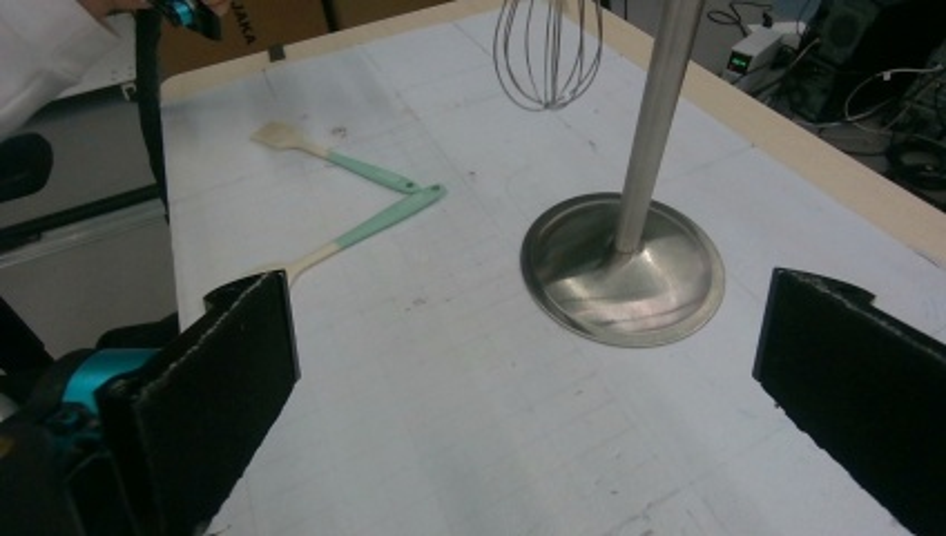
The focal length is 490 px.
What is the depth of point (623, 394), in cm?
29.6
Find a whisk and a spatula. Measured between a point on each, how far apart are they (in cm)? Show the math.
Whisk: pixel (547, 56), depth: about 56.9 cm
Spatula: pixel (277, 135), depth: about 48.6 cm
Difference across the image: about 30.6 cm
Depth difference = 56.9 - 48.6 = 8.3 cm
Straight-line distance = sqrt(difference across the image^2 + depth difference^2) = sqrt(30.6^2 + 8.3^2) = 31.7 cm
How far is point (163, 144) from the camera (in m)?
0.499
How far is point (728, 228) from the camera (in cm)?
37.9
